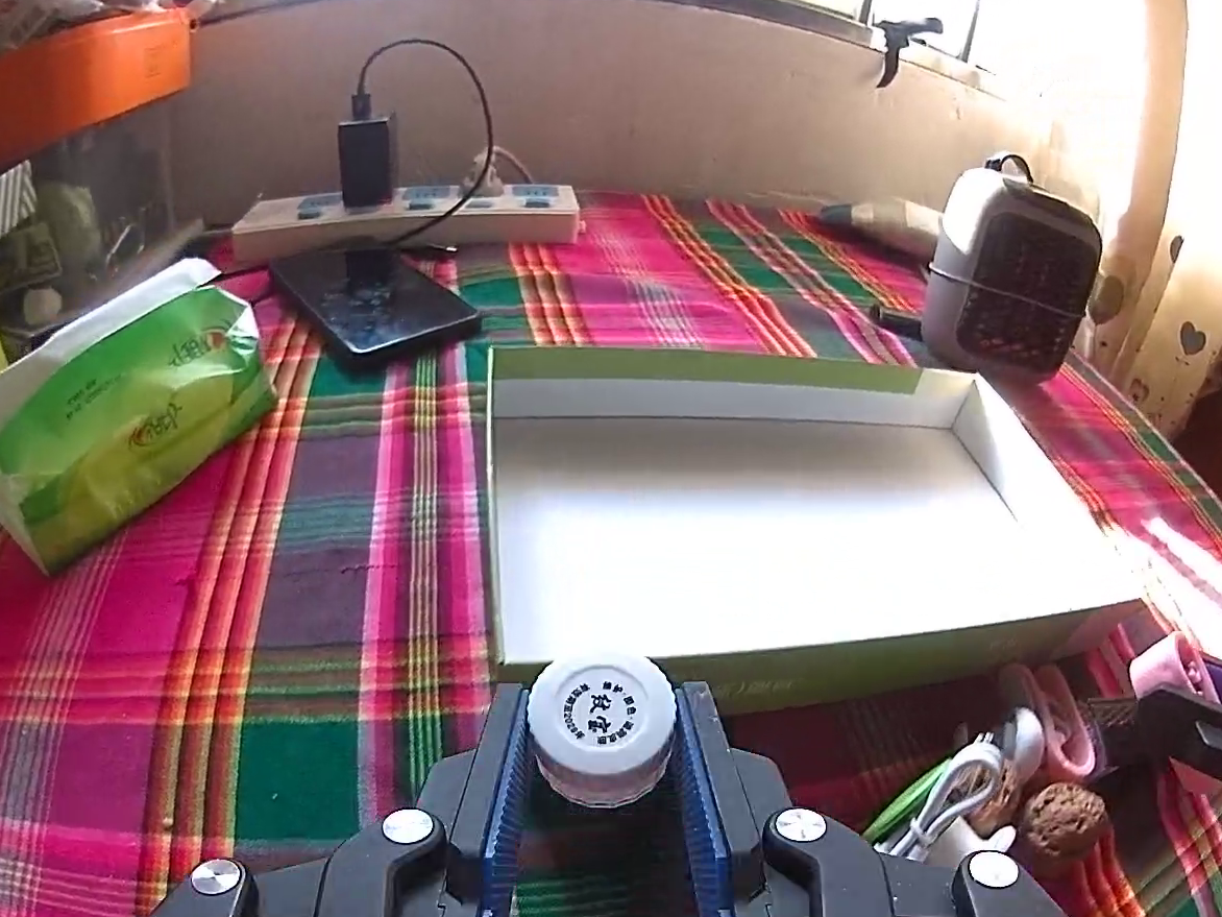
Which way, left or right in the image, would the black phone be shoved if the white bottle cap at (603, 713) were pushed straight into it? left
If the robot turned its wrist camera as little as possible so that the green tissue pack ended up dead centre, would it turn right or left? left
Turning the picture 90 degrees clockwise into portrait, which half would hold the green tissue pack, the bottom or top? top
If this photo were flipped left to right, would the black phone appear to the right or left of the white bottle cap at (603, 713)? right
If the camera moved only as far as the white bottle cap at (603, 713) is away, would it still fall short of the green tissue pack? yes
